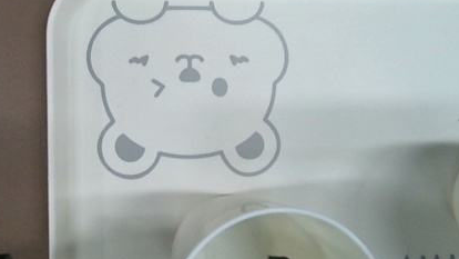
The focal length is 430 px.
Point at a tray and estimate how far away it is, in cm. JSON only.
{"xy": [336, 95], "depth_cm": 22.7}
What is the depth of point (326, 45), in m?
0.226
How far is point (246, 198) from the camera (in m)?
0.222
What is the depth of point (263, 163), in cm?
22.4
